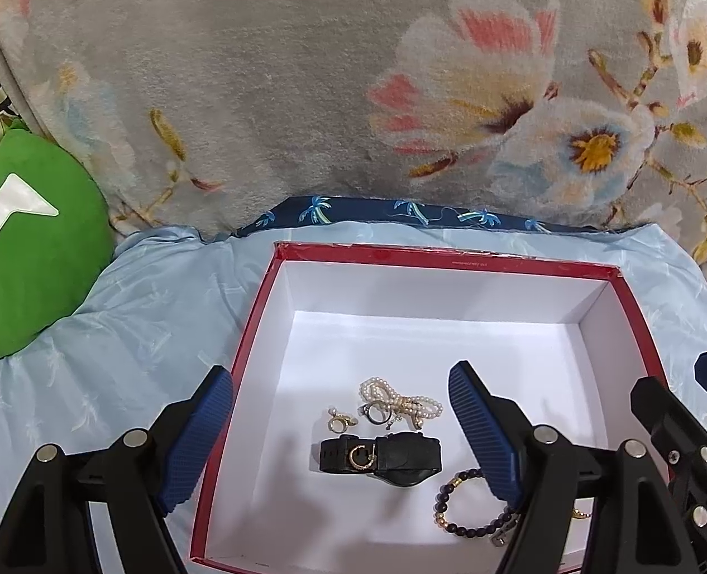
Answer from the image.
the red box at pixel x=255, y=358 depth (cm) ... 24.2
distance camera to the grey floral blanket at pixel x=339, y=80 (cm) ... 26.7
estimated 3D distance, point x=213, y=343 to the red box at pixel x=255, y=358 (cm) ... 10.3
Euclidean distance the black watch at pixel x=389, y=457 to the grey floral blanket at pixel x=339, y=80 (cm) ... 31.2
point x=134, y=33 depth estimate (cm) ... 20.4
